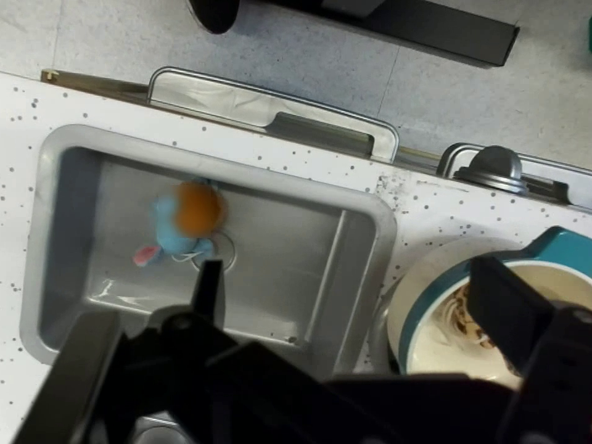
i need the depth for the grey sink at (272, 271)
Measure in centimeters. Number only.
39.9
If I drew a straight line from point (591, 49) to point (248, 284), how long would it be? Measure in centimeters. Number only.
81.6
Does point (77, 388) appear deeper in the image than point (468, 80)?
Nope.
Farther one, point (248, 284) or point (343, 323)?
point (248, 284)
Tell me how far into the scene point (591, 49) sits, measured from the camera. Measure in centimeters. Number only.
84.8
